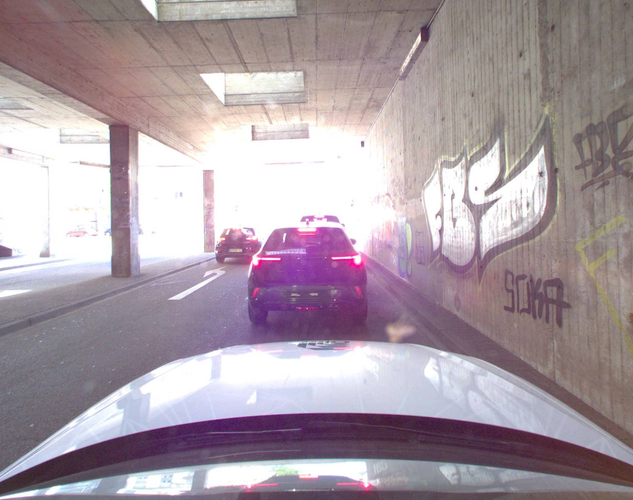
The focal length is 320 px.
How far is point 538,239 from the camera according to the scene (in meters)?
2.94

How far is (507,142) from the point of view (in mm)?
3298

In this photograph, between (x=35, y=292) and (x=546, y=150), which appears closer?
(x=546, y=150)

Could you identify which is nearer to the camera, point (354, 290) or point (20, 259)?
point (354, 290)

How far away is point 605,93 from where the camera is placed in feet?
6.97

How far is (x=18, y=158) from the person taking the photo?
13887 millimetres

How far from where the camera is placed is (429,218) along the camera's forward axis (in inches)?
229

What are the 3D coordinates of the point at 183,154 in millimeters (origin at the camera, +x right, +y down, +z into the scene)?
(-5048, -3613, 11891)

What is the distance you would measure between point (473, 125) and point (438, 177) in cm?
140

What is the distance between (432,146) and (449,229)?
1561 mm

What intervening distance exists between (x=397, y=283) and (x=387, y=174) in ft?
10.9

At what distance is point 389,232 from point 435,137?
4.11 metres

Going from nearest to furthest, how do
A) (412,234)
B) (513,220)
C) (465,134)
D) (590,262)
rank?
1. (590,262)
2. (513,220)
3. (465,134)
4. (412,234)

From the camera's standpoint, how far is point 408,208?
7113 mm

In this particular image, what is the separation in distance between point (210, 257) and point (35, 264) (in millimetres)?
7605

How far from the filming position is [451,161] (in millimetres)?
4698

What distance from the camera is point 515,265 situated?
330 cm

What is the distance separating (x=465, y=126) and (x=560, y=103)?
5.69ft

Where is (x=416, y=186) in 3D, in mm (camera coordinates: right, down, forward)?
(2085, -1306, 6459)

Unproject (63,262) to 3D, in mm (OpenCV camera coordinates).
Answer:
(-11388, 499, 14572)

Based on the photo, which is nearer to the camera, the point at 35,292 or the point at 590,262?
the point at 590,262

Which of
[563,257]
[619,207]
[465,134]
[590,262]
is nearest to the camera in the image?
[619,207]

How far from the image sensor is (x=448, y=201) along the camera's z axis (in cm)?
486
